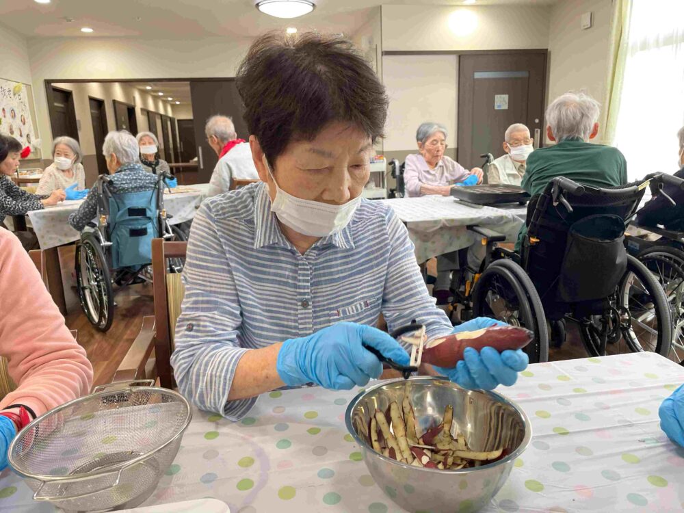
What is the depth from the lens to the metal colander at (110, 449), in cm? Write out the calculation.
Opposite edges: (8, 454), (190, 421)
Real span parallel to the image plane ~ 25.9 cm
Apparent span = sqrt((190 - 8)**2 + (454 - 421)**2) = 185 px
Focal length ~ 480 px
Depth = focal length * real span / apparent span = 480 * 25.9 / 185 = 67.2 cm
